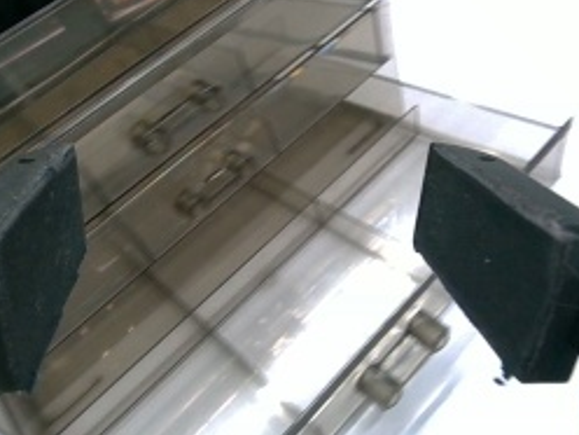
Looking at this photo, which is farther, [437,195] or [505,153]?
[505,153]

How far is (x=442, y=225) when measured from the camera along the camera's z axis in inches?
4.22

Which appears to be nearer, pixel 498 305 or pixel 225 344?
pixel 498 305

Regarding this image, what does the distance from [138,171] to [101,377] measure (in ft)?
0.304

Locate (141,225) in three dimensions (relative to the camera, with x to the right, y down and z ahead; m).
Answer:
(-0.055, 0.003, 0.183)

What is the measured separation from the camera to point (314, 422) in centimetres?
15.4

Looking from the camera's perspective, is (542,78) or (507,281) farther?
(542,78)

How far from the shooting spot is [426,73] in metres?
0.300

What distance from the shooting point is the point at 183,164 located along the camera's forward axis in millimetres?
185

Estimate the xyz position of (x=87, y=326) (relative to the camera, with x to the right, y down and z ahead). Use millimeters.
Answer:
(-77, 41, 184)

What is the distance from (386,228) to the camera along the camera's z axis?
229 millimetres

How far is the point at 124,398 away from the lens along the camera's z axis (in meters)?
0.198

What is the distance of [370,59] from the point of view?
23.9 cm

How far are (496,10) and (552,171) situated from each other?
151mm

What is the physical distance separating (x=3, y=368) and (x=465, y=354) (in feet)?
0.505

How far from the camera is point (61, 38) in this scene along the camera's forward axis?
250 mm

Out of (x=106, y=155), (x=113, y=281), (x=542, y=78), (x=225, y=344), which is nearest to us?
(x=106, y=155)

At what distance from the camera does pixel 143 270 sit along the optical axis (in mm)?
191

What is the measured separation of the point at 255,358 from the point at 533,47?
227 mm

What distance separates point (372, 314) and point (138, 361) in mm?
98

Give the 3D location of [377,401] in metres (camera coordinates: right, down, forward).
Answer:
(0.027, 0.057, 0.164)

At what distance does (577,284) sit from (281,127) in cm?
15.1

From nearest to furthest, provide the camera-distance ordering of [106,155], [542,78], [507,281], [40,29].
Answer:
[507,281]
[106,155]
[40,29]
[542,78]
